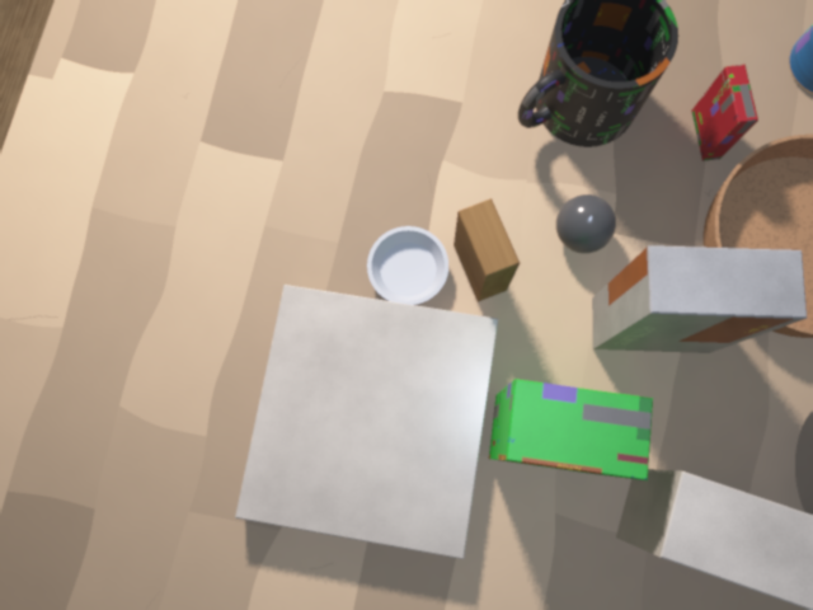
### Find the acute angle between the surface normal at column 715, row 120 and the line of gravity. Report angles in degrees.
90

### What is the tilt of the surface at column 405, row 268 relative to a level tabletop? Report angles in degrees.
0

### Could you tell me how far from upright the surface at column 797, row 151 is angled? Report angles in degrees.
10

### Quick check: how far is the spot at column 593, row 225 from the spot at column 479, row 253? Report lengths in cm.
9

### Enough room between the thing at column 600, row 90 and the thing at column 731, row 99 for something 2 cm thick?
yes

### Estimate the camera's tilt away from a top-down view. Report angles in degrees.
12

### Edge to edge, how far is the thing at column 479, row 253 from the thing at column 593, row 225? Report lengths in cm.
4

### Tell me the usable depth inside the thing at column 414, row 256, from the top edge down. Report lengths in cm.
1

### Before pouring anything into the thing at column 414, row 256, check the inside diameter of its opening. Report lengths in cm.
5

